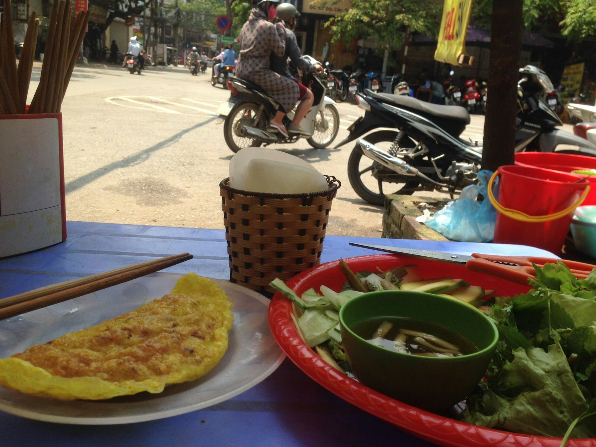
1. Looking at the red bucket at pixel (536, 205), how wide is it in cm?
26 cm
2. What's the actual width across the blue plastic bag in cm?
25 cm
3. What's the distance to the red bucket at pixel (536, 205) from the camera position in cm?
205 cm
